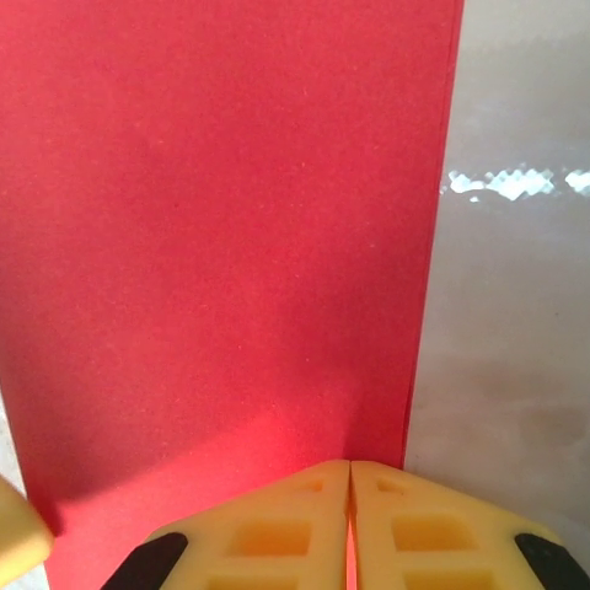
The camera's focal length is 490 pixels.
### In the wrist view, how should the gripper be shifted to sit in line with the red paper located at 199,181? In inches, please. Roughly is fine.
left 1 in, up 2 in

